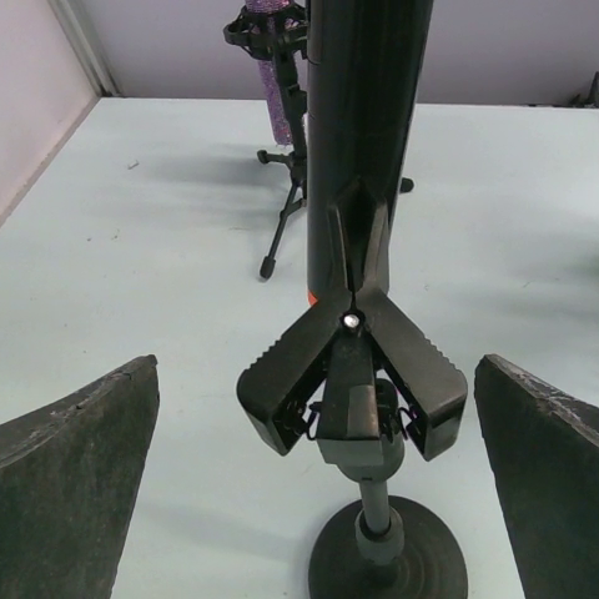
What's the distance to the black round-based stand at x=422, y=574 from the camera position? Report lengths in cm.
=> 36.9 centimeters
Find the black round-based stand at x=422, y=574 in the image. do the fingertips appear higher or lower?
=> higher
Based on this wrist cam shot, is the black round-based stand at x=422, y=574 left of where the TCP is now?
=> no
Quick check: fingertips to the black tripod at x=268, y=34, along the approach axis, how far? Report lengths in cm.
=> 42.2 centimeters
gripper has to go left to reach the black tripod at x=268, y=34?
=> yes
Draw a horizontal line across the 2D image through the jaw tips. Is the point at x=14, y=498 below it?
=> yes
